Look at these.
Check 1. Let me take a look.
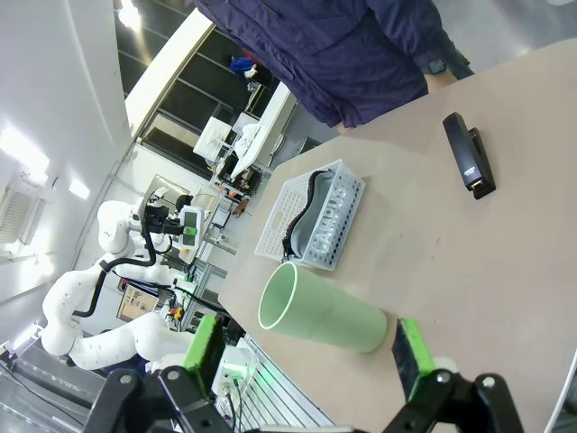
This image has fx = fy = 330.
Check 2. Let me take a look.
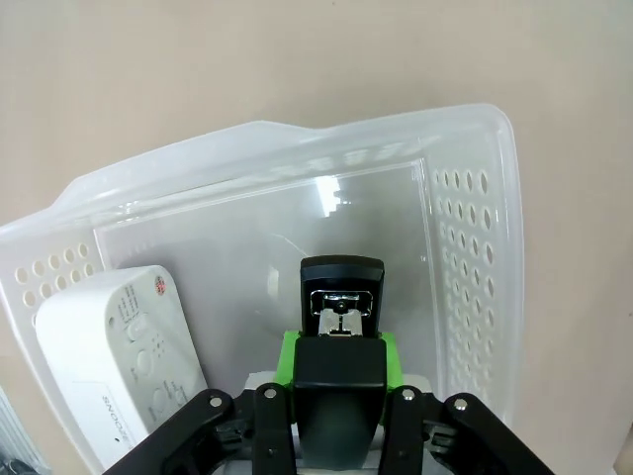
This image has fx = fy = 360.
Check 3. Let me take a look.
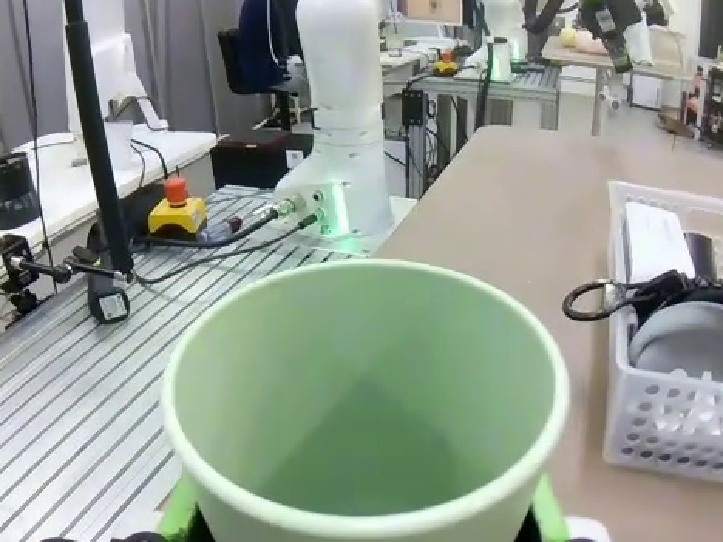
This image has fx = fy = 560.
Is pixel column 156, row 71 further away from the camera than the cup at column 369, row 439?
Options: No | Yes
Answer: Yes
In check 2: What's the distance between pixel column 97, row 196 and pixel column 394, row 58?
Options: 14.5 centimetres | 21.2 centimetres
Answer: 14.5 centimetres
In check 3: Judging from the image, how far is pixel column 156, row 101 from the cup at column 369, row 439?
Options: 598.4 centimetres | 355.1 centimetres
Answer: 355.1 centimetres
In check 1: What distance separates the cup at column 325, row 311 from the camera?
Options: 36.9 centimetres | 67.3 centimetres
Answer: 36.9 centimetres
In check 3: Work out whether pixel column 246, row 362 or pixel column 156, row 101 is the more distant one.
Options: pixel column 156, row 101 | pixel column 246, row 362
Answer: pixel column 156, row 101
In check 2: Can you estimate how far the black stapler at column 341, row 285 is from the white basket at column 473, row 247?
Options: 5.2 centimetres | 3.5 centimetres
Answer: 5.2 centimetres
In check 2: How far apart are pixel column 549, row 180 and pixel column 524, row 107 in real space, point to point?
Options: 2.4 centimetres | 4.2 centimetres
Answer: 4.2 centimetres
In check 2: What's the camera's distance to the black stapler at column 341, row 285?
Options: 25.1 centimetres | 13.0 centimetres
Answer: 13.0 centimetres
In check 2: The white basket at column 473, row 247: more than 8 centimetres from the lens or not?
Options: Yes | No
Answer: Yes
